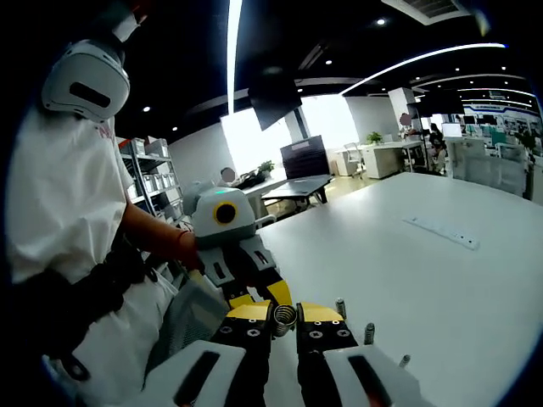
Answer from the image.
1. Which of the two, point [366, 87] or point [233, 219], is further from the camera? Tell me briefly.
Measured from the camera, the farther of point [366, 87] and point [233, 219] is point [366, 87].
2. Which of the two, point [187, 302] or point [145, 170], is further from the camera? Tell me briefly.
Measured from the camera, the farther of point [187, 302] and point [145, 170] is point [145, 170].
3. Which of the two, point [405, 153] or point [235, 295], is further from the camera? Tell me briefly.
Measured from the camera, the farther of point [405, 153] and point [235, 295] is point [405, 153].
